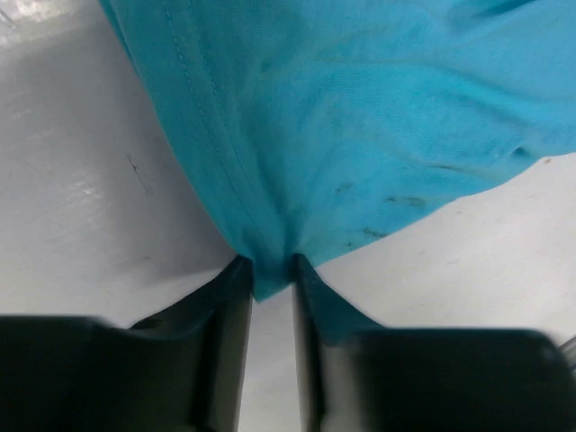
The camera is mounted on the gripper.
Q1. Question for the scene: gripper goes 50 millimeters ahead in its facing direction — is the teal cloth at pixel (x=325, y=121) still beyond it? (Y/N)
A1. N.

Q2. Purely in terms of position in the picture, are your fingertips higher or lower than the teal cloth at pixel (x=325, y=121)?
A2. The fingertips are lower in the picture.

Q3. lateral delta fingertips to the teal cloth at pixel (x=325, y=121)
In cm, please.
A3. Something like 2.0 centimeters right.

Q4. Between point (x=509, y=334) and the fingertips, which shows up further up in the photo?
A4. The fingertips are further up in the photo.

